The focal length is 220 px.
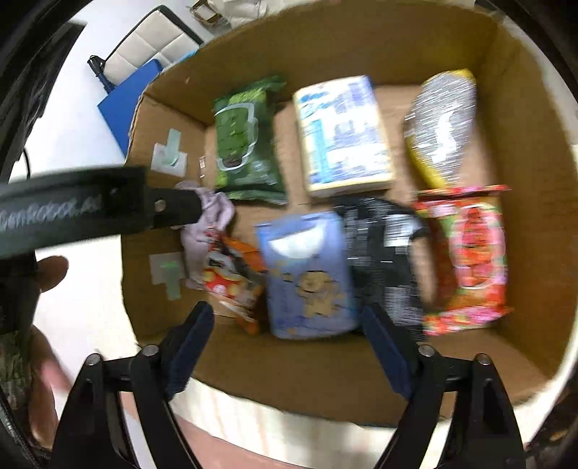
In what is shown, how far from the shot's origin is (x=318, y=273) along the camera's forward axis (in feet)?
0.474

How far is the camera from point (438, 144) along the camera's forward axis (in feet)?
0.381

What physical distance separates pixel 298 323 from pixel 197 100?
8.63 inches

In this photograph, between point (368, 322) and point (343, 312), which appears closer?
point (368, 322)

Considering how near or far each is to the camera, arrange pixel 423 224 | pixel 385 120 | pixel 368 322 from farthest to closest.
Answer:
pixel 385 120 > pixel 423 224 > pixel 368 322

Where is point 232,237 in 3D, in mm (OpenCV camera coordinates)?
(-53, -6, 204)

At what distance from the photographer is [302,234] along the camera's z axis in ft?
0.483

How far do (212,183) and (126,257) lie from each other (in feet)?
0.371

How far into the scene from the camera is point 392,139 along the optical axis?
152 mm

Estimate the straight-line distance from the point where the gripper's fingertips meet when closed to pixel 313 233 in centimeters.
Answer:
4.8

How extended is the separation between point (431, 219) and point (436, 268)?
1.58 inches

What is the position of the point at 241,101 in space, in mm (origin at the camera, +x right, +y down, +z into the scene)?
(-38, -114, 150)

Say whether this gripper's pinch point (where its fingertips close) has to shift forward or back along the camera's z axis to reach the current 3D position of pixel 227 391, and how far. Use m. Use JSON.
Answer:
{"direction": "back", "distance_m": 0.021}

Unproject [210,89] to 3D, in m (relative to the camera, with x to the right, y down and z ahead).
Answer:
(-0.072, -0.140, 0.159)

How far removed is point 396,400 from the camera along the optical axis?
8.2 cm

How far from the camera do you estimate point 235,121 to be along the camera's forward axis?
0.489ft

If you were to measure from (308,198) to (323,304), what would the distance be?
3.29 inches

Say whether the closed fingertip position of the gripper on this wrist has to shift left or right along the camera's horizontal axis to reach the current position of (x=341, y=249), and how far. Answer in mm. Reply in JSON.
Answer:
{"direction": "right", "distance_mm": 33}

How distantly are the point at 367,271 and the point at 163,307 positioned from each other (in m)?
0.168

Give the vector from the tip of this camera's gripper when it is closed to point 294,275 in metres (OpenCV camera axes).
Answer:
(0.002, -0.015, 0.020)

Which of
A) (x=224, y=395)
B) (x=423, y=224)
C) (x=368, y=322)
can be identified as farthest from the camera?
(x=224, y=395)

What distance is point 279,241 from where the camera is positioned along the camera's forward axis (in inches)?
5.98

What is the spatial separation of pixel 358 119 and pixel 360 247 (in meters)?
0.083

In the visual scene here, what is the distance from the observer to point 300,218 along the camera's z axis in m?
0.149

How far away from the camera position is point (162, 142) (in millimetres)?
165

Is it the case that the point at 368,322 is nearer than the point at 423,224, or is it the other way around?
the point at 368,322

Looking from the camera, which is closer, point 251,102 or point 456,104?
point 456,104
